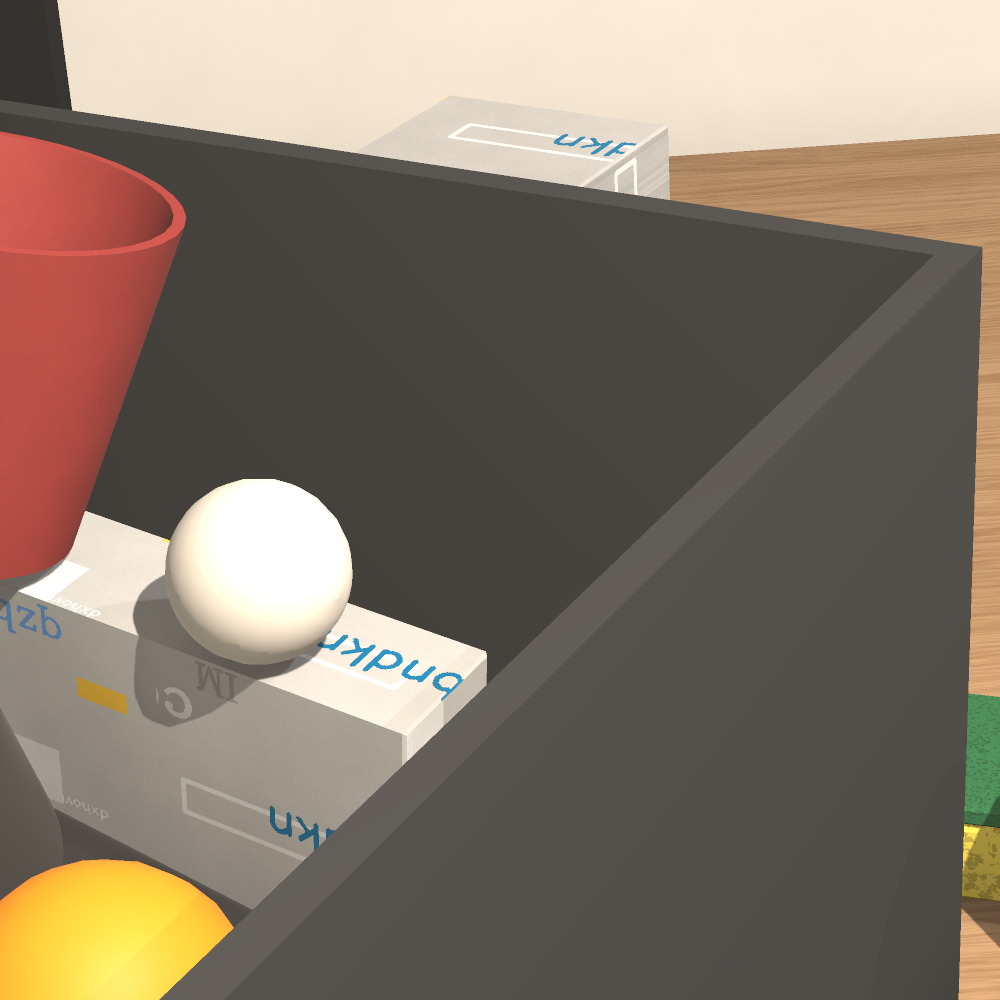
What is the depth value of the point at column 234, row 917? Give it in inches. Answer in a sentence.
It's roughly 24.2 inches from the lens.
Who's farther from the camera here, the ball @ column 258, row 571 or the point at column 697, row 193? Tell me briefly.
the point at column 697, row 193
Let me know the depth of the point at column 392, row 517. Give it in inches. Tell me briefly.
Estimated at 28.6 inches.
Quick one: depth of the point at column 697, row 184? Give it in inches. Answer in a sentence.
It's roughly 49.9 inches from the lens.
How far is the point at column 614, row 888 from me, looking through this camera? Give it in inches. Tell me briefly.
Somewhere near 19.4 inches.
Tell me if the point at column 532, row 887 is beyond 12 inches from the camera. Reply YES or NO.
YES
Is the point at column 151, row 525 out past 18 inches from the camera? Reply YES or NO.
YES
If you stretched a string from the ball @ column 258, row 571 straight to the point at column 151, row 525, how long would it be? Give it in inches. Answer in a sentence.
That's roughly 7.7 inches.
